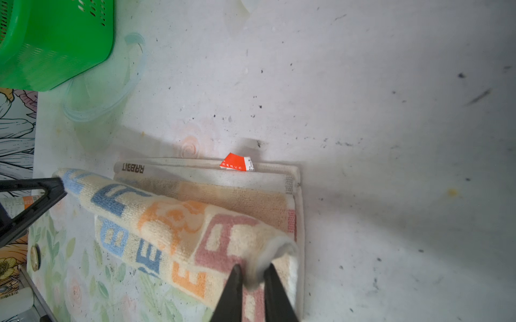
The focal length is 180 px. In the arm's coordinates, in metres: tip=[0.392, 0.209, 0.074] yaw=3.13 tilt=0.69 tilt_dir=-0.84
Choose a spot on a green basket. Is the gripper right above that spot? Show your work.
Green basket: at (56, 35)
Spot straight below the gripper: (250, 273)
Gap right in the picture ~ -0.267 m
Gap up in the picture ~ 0.211 m
Picture right, in the arm's axes = (cos(yaw), sin(yaw)) = (cos(3.13), sin(3.13)) = (-1.000, 0.012)
Picture up, in the arm's axes = (-sin(yaw), cos(yaw)) = (-0.012, -1.000)
Move = gap right * picture right + gap up * picture up = -0.267 * (-1.000, 0.012) + 0.211 * (-0.012, -1.000) = (0.264, -0.214) m
Goal = tip + move = (0.392, 0.209) + (0.264, -0.214) = (0.656, -0.005) m
Distance to move = sqrt(0.264**2 + (-0.214)**2) = 0.340 m
Lined up (within 0.02 m)? 0.340 >= 0.02, so no
